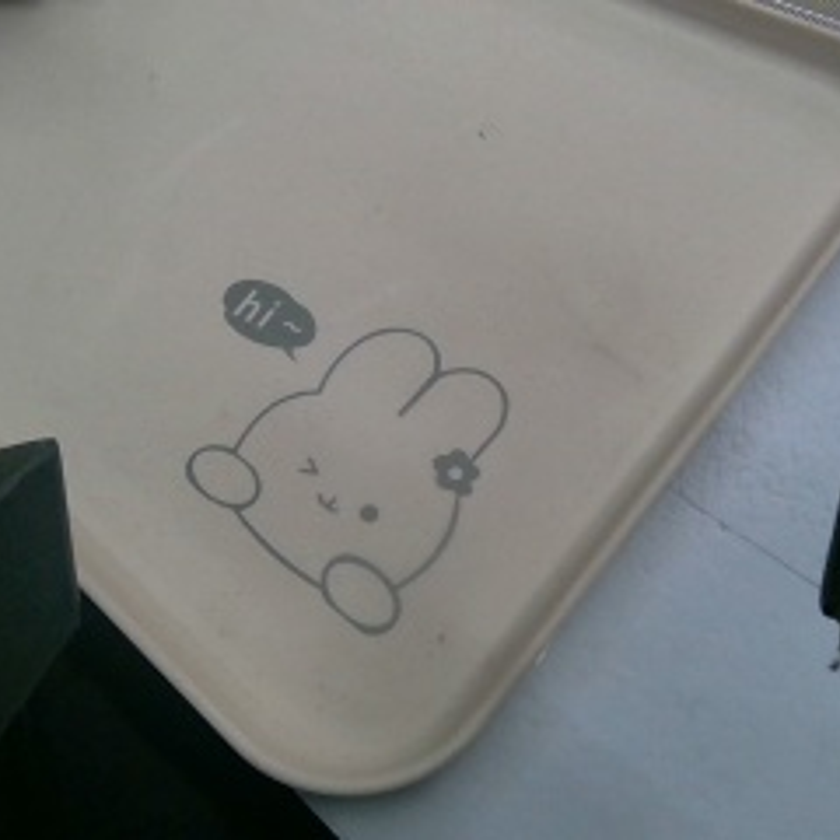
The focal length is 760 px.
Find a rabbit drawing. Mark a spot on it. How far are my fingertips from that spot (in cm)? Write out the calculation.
Where the fingertips would meet: at (436, 463), depth: about 11.2 cm
Rabbit drawing: at (344, 474), depth: about 19.2 cm
Forward = object depth - fingertip depth = 19.2 - 11.2 = 8.0 cm
Right of the fingertips: about -1.7 cm
Down from the fingertips: about 0.7 cm
Straight-line distance = sqrt(forward^2 + right^2 + down^2) = sqrt(8.0^2 + (-1.7)^2 + 0.7^2) = 8.2 cm
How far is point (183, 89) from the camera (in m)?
0.271
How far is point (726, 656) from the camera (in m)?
0.165
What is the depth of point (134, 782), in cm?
16.3
